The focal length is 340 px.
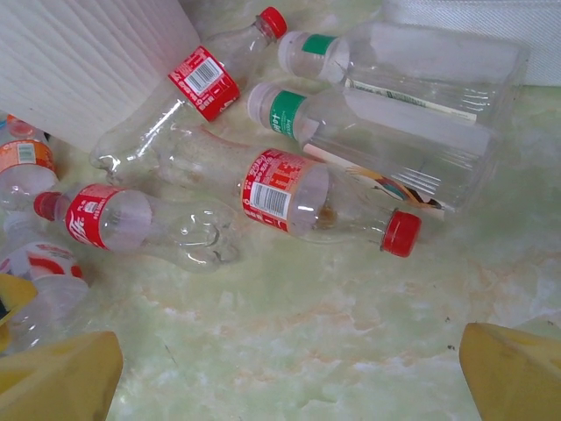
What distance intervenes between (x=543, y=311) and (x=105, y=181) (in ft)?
1.427

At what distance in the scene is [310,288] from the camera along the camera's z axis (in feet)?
0.907

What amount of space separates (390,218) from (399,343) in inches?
3.54

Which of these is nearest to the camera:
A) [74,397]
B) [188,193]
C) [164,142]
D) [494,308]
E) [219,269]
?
[74,397]

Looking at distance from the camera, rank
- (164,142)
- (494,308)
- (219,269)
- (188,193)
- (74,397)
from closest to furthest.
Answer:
(74,397) → (494,308) → (219,269) → (164,142) → (188,193)

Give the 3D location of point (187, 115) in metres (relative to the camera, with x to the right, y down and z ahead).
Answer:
(-0.096, -0.096, 0.342)

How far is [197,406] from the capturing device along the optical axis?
27.4 centimetres

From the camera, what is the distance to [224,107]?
35.9cm

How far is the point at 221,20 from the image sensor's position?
0.438 metres

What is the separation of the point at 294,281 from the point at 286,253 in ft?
0.083

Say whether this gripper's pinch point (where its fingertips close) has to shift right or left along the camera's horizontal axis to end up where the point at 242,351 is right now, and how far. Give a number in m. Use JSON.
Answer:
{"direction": "left", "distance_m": 0.035}

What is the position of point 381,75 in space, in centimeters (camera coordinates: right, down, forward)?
(7.6, -10.4, 26.2)

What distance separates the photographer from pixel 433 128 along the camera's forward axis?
9.27 inches

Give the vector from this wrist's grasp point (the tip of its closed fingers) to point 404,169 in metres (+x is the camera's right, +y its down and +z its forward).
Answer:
(0.080, -0.064, 0.136)

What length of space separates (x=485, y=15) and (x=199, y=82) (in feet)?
0.785

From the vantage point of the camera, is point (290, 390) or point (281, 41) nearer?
point (290, 390)

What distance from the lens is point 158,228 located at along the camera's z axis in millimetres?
303

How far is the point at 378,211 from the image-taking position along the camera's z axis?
245 mm

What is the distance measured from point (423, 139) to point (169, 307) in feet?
0.848

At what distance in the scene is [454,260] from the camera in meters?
0.248

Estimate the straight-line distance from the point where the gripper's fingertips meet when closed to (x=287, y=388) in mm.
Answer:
190

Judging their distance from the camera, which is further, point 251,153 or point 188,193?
point 188,193

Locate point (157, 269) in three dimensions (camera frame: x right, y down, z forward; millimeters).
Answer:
(-124, 58, 335)

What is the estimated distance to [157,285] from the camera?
12.91 inches

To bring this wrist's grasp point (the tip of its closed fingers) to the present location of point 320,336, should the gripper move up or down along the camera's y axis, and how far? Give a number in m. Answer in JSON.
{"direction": "down", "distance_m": 0.059}

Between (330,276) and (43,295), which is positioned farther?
(43,295)

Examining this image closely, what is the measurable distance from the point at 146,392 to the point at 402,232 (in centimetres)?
25.3
